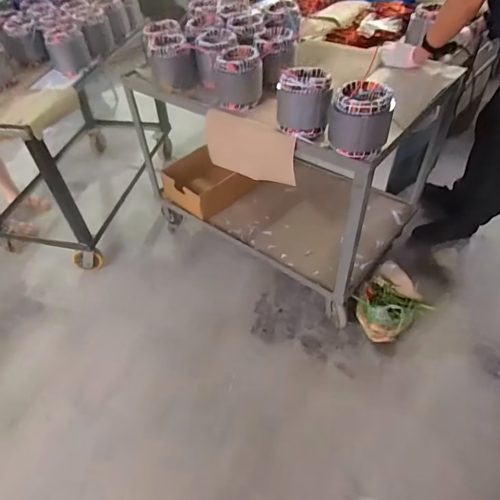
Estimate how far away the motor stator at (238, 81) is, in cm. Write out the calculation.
Opposite edges: (238, 45), (238, 110)
Real size ≈ 21.8 cm
Size in the image = 110 − 45 = 65 px
Focal length ≈ 390 px
Depth = focal length × real size ÷ size in the image = 390 × 21.8 ÷ 65 = 130.8 cm
